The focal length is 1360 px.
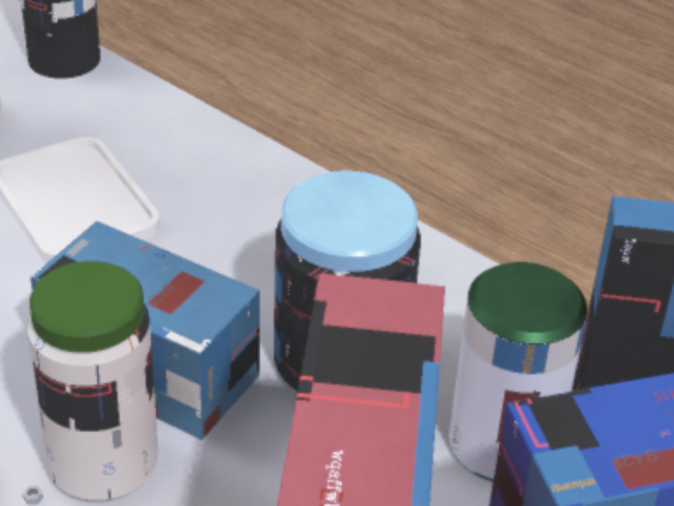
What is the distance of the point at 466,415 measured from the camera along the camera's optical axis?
30.92 inches

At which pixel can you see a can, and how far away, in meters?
[511, 352], 0.735 meters

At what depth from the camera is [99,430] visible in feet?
2.434

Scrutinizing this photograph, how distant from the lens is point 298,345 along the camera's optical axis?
0.823 metres

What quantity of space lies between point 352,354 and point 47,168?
49.8 centimetres

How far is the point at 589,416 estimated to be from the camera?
23.63 inches

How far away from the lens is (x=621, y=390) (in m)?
0.613

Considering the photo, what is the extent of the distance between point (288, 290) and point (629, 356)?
200 mm

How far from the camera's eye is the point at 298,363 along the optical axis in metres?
0.832

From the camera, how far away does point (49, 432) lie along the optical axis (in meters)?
0.756

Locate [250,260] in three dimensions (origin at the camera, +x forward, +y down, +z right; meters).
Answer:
(0.950, 0.005, -0.060)

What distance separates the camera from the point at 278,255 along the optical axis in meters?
0.804

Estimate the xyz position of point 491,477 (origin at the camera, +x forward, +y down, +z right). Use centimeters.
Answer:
(80.0, 13.1, 9.0)

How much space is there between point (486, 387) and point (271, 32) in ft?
6.322

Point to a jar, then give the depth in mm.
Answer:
(94,378), 716 mm
